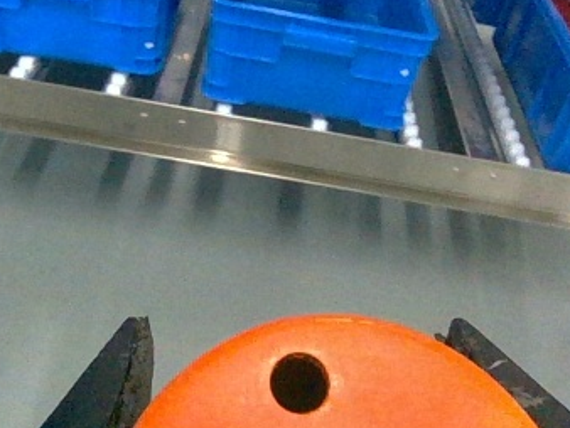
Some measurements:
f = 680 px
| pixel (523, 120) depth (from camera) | 121.8 cm. |
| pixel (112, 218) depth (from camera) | 129.0 cm. |
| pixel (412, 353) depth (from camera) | 7.2 cm. |
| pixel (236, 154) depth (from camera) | 102.5 cm. |
